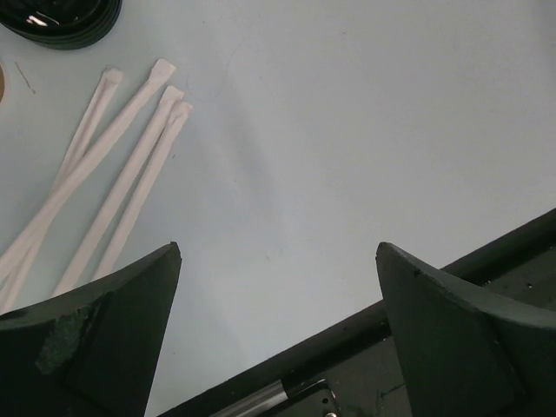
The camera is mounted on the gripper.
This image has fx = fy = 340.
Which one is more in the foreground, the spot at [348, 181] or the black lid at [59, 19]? the black lid at [59, 19]
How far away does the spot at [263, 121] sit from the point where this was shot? 30.1 cm
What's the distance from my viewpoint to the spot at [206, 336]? 31.8 cm
